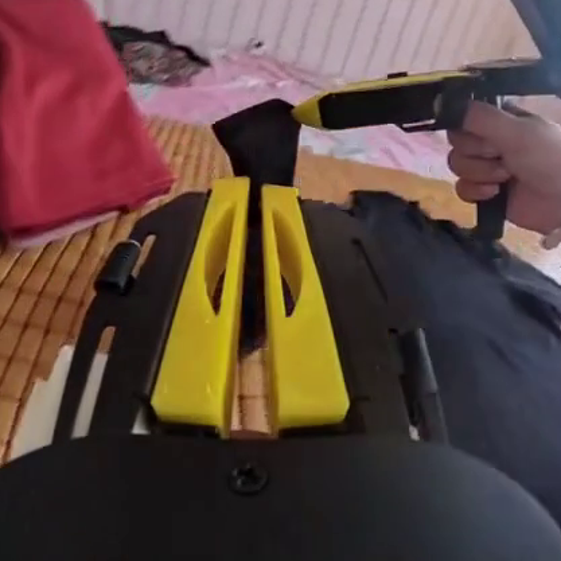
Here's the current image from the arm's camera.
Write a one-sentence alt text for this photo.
A gripper with yellow jaws reaches over clothes on a tan mat while a hand holds another yellow-and-black tool nearby.

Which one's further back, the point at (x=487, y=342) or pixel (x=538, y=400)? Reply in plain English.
For the point at (x=487, y=342) versus pixel (x=538, y=400), the deeper object is the point at (x=487, y=342).

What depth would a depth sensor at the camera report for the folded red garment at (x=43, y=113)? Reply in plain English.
The folded red garment at (x=43, y=113) has a depth from the camera of 33.8 centimetres.

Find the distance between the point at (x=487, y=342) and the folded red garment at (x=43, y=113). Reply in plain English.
The folded red garment at (x=43, y=113) lies at a distance from the point at (x=487, y=342) of about 62.9 centimetres.

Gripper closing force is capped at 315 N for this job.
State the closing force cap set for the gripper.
315 N

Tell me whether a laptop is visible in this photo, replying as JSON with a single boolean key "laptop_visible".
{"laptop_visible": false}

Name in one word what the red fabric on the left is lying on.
Mat

